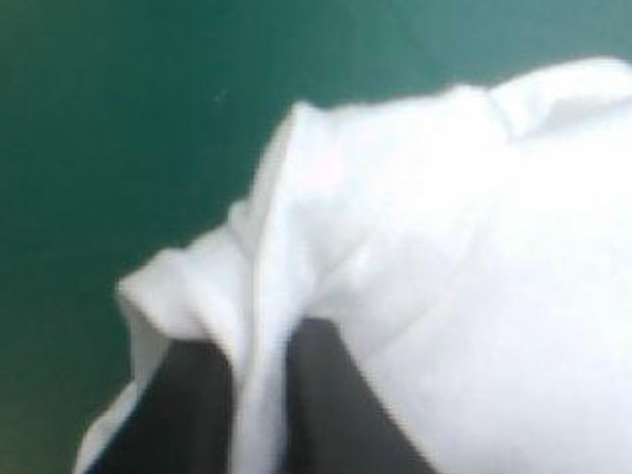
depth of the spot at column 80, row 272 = 167 millimetres.
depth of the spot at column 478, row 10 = 166 millimetres.
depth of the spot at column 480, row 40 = 165 millimetres.
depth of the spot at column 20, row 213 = 169 millimetres.
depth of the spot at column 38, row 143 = 170 millimetres.
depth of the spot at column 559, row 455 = 133 millimetres.
